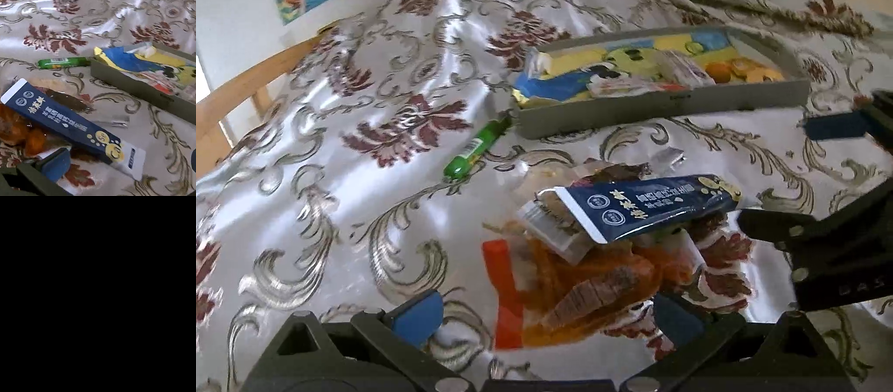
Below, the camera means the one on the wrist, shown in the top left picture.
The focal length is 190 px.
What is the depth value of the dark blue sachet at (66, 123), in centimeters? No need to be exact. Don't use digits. twenty centimetres
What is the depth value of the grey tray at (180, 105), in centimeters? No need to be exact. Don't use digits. twenty-seven centimetres
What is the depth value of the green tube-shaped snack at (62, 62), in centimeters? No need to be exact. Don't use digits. thirty-seven centimetres
